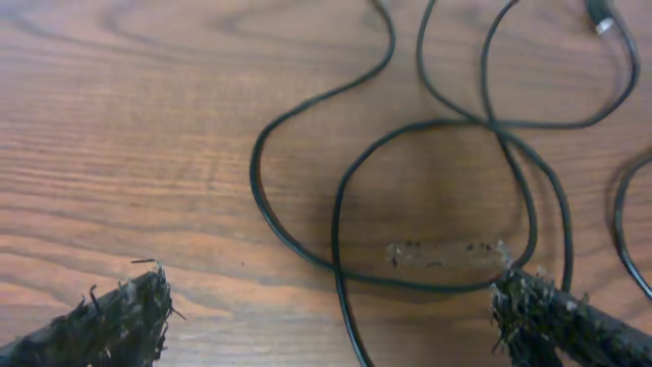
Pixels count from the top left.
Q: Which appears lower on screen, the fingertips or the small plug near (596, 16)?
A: The fingertips.
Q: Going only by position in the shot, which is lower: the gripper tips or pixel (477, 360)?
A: Pixel (477, 360).
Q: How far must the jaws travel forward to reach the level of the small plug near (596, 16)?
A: 27.1 cm.
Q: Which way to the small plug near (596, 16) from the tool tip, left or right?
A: Right.
